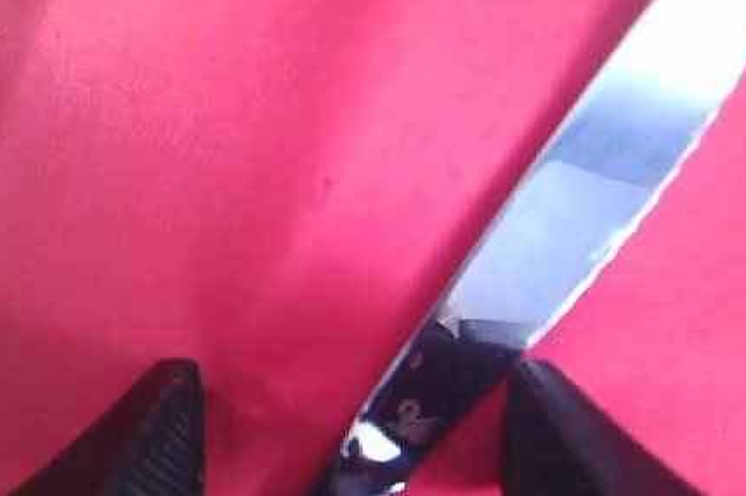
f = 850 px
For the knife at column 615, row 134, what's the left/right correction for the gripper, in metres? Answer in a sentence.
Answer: The side offset from the fingertips to the knife at column 615, row 134 works out to 0.036 m right.
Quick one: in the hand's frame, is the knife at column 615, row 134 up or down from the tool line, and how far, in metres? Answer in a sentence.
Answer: The up/down move of the end effector in its own frame that lines it up with the knife at column 615, row 134 is 0.038 m up.
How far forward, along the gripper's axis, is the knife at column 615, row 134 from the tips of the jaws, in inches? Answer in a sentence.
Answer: The forward distance from the fingertips along the approach axis to the knife at column 615, row 134 is 0.5 in.
